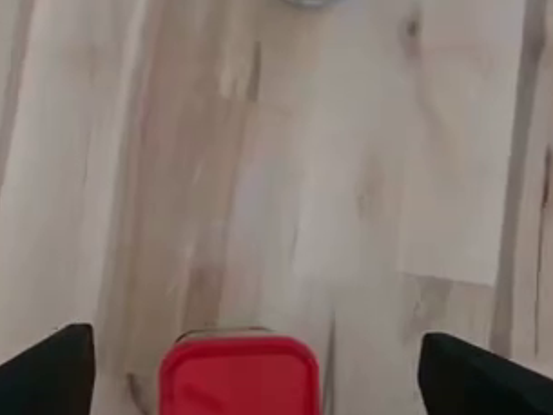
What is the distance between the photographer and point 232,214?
0.259 metres

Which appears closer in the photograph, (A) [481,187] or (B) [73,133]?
(B) [73,133]

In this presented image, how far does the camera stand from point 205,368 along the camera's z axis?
16.8cm

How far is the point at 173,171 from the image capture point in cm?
25.8

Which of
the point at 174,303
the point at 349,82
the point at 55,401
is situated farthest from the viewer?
the point at 349,82

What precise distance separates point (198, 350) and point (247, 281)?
86 mm

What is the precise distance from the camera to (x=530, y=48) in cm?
29.0

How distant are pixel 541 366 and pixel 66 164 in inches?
8.94

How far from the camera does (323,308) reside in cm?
25.8

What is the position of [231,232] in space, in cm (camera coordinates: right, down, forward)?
(-2.1, 1.1, 25.7)

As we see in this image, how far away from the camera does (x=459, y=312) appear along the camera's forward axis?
0.871 ft

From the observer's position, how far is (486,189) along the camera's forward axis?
27.6 centimetres

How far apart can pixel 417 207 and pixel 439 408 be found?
178mm

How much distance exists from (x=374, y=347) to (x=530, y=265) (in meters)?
0.079

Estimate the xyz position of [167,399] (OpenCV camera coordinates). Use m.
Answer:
(-0.032, 0.056, 0.166)

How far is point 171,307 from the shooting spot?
249mm

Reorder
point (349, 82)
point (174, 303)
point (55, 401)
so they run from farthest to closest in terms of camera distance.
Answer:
point (349, 82), point (174, 303), point (55, 401)

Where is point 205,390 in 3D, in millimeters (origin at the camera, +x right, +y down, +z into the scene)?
(-21, 54, 167)

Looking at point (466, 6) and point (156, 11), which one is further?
point (466, 6)

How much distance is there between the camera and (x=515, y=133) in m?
0.282

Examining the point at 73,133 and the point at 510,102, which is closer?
the point at 73,133

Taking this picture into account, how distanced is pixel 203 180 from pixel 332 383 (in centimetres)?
10.5

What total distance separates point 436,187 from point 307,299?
0.077 meters
